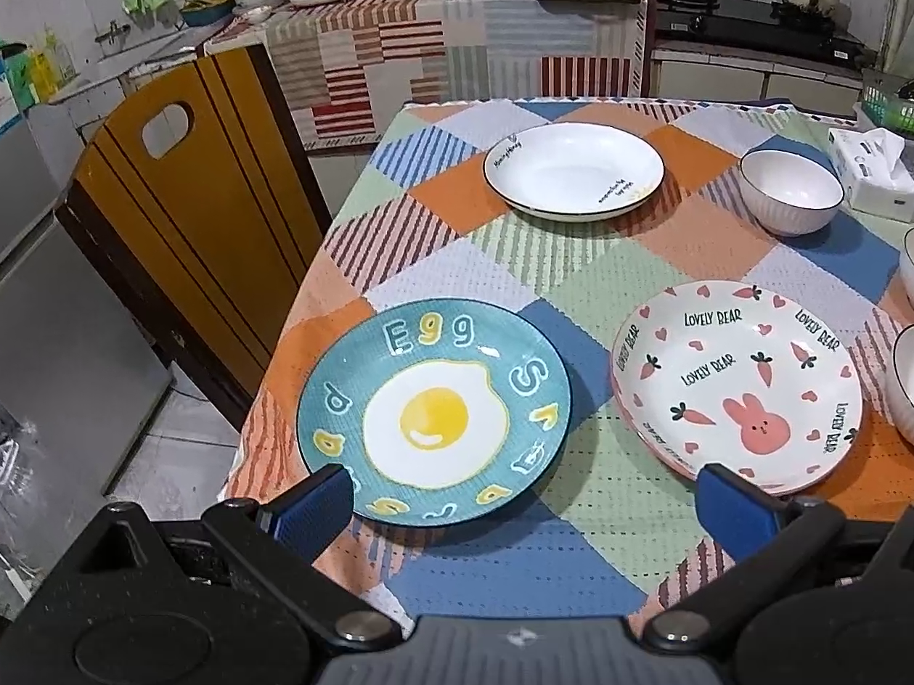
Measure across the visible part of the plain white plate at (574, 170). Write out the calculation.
Actual size ≈ 20.6 cm
Edges: (483, 173), (665, 173)
Apparent size = 665 - 483 = 182 px
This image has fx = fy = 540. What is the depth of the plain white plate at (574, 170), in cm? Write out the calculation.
Depth = focal length * actual size / apparent size = 540 * 20.6 / 182 = 61.1 cm
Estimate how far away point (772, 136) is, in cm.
69.4
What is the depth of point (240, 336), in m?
0.676
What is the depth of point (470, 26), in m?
1.319
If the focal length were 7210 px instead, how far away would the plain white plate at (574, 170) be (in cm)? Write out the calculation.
Depth = focal length * actual size / apparent size = 7210 * 20.6 / 182 = 816.1 cm
